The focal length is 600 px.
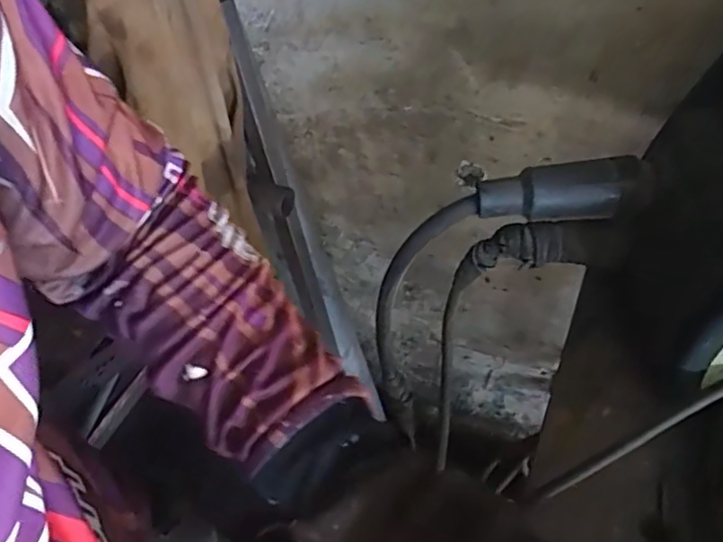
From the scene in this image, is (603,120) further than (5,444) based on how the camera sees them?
Yes

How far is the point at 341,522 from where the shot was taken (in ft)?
0.891

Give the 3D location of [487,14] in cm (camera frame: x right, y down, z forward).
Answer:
(11.5, -23.4, 54.6)

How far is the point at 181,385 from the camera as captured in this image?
0.319m

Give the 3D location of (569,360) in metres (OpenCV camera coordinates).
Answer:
(0.149, 0.064, 0.428)

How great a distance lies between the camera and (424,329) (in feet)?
3.112

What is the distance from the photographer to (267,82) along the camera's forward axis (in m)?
0.724

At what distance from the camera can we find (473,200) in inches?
14.84

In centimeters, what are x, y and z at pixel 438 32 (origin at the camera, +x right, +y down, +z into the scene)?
(7.4, -23.0, 57.7)

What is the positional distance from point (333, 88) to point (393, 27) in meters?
0.117

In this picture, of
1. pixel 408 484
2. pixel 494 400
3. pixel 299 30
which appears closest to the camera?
pixel 408 484

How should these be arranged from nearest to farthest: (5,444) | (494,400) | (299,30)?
(5,444) → (299,30) → (494,400)

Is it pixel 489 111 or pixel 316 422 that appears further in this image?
pixel 489 111

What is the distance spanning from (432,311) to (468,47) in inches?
17.25

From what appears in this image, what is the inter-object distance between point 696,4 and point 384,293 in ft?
1.081

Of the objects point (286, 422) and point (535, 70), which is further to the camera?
point (535, 70)

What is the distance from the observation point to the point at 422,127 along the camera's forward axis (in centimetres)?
66.8

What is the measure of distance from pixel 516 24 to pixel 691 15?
0.455 feet

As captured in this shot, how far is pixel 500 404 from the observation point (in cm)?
100.7

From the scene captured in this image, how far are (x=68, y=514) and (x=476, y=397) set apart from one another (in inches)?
32.93

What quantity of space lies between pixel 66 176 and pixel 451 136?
479 mm

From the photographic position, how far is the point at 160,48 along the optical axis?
46.5 centimetres

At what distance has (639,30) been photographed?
49.4 centimetres
